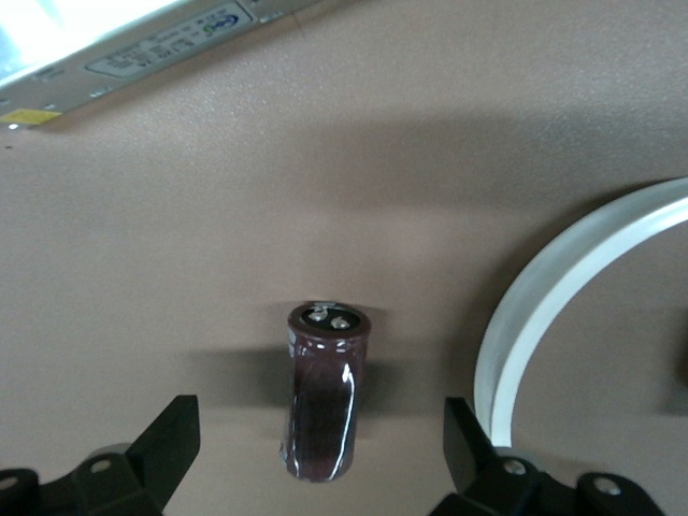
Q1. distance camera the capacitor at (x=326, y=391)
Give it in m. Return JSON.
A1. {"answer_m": 0.145}

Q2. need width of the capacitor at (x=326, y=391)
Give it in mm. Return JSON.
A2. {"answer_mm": 24}

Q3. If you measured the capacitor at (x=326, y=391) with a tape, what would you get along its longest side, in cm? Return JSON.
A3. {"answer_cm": 6.7}

